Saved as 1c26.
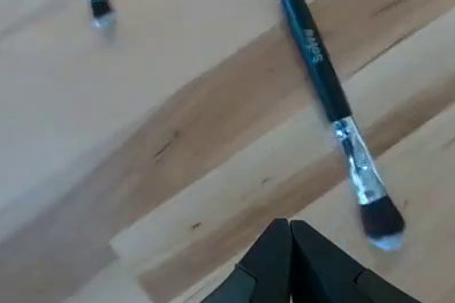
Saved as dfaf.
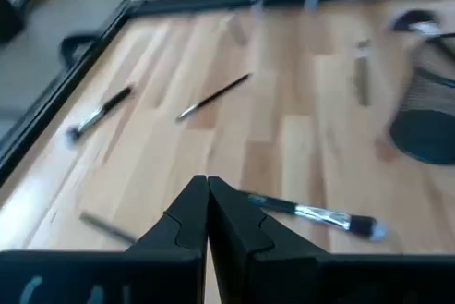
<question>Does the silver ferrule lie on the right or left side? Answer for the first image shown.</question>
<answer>Right</answer>
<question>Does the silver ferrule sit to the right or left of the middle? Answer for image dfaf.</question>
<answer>Right</answer>
